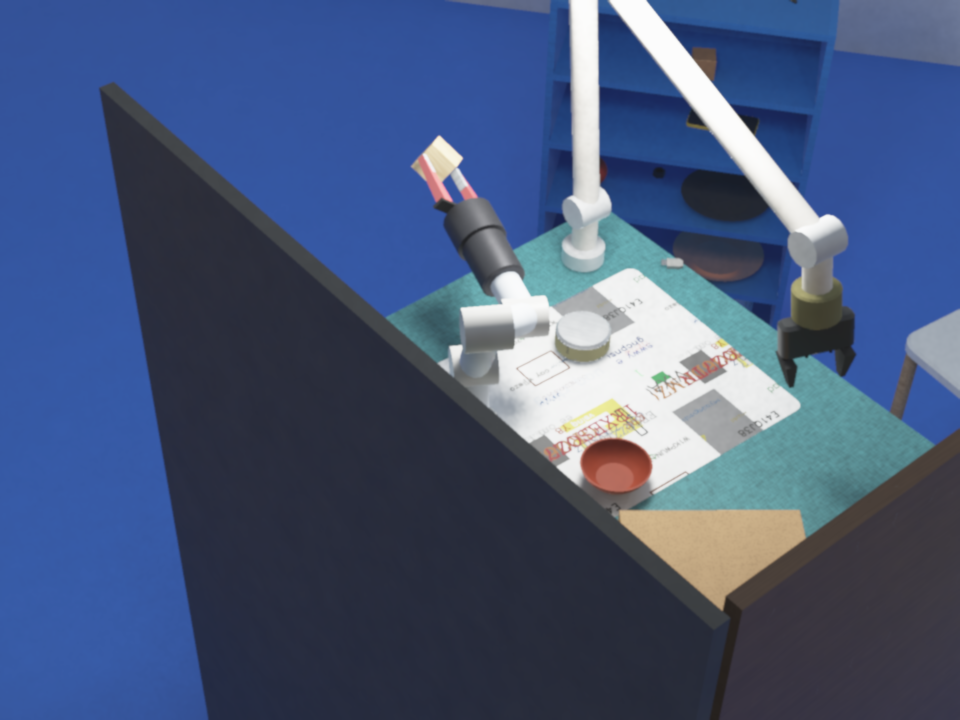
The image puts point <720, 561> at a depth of 2.10 m.
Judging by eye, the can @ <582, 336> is 2.42 m from the camera.
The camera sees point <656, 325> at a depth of 2.50 m.
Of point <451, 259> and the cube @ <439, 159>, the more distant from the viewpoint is point <451, 259>.
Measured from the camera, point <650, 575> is 1.40 m away.
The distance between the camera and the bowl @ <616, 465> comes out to 2.28 m.
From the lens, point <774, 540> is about 2.13 m away.
